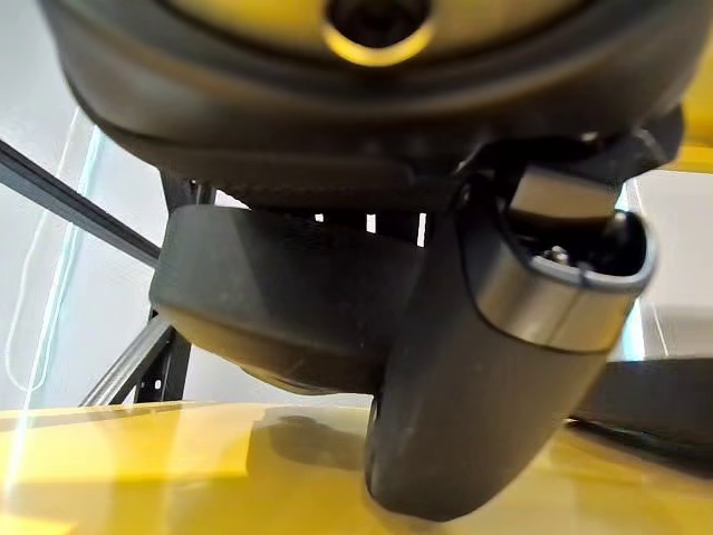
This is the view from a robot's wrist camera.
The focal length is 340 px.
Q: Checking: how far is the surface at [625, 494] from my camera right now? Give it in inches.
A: 3.7 inches, roughly.
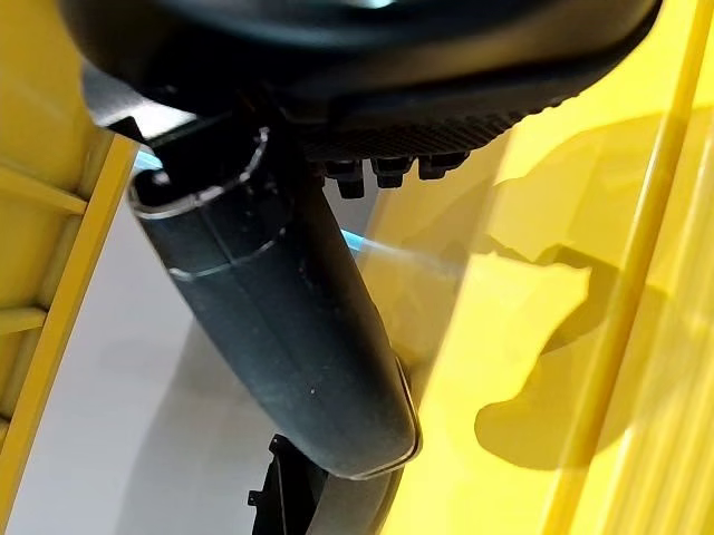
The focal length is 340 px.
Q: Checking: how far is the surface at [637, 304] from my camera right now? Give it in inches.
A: 3.7 inches, roughly.
